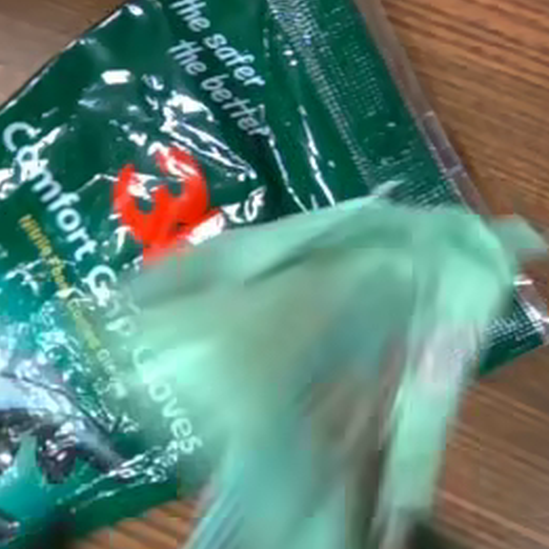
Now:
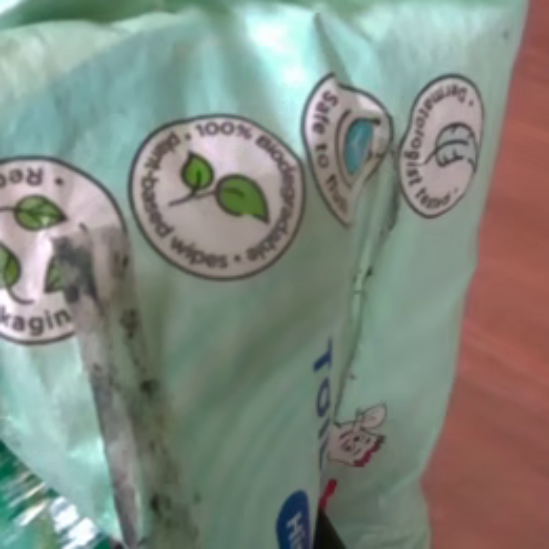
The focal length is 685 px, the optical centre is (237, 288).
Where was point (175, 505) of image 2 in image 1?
moved
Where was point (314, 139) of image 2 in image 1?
moved
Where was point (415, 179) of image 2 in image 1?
moved
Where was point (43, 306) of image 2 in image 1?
moved
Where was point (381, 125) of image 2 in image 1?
moved
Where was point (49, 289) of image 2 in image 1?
moved
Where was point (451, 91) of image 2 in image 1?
moved
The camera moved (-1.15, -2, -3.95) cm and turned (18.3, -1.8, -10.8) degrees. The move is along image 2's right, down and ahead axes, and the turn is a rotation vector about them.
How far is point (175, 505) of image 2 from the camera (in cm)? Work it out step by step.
Same point in image 1: it moved, so can't triangulate
Depth by eye ≈ 6.5 cm
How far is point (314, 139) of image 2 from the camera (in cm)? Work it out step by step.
Same point in image 1: it moved, so can't triangulate
Depth by eye ≈ 7.0 cm
